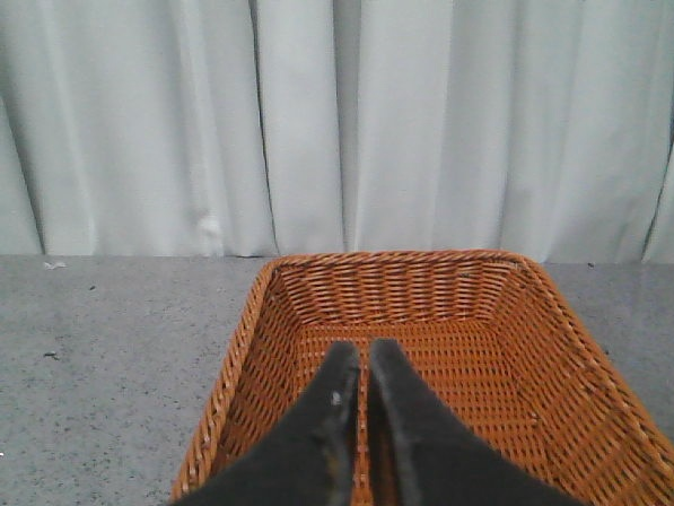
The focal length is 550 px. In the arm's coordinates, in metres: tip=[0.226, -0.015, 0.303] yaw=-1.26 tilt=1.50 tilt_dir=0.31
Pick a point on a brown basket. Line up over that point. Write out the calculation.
Brown basket: pixel (480, 319)
Going straight down, the gripper lands: below the picture
Gap right in the picture: about 0.120 m
Gap up in the picture: about 0.338 m
Picture right, in the arm's axes = (cos(yaw), sin(yaw)) = (cos(-1.26), sin(-1.26)) = (0.306, -0.952)
Picture up, in the arm's axes = (-sin(yaw), cos(yaw)) = (0.952, 0.306)
Move = gap right * picture right + gap up * picture up = 0.120 * (0.306, -0.952) + 0.338 * (0.952, 0.306) = (0.358, -0.011) m
New position = tip + move = (0.226, -0.015) + (0.358, -0.011) = (0.584, -0.026) m
Length of the move = sqrt(0.358^2 + (-0.011)^2) = 0.358 m
Already lined up (within 0.02 m)? 0.358 >= 0.02, so no
